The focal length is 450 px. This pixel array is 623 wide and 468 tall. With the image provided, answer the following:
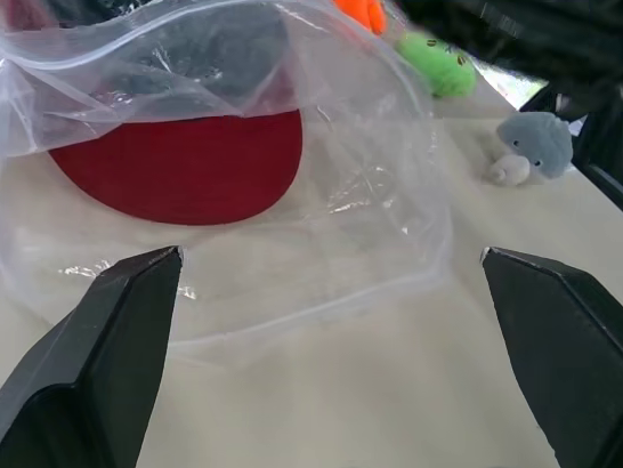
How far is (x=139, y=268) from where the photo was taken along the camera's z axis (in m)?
0.081

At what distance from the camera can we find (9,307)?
162mm

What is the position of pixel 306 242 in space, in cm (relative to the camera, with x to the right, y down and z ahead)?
(-0.3, 0.5, 25.1)

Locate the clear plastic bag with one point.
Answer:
[216, 182]

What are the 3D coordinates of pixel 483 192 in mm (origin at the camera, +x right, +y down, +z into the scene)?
(137, -33, 365)

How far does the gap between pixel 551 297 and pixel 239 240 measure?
0.174 meters

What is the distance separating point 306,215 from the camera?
0.266 m

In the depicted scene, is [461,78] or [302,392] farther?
[461,78]

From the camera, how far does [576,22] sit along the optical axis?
12.5cm

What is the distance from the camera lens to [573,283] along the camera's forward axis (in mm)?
77

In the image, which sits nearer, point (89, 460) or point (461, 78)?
point (89, 460)

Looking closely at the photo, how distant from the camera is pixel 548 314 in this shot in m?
0.080

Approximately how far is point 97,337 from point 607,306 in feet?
0.256

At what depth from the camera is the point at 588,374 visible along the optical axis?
6.9 cm

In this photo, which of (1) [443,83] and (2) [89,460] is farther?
(1) [443,83]

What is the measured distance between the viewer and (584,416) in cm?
6.9

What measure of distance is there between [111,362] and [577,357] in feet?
0.235

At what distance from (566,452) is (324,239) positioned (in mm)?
191
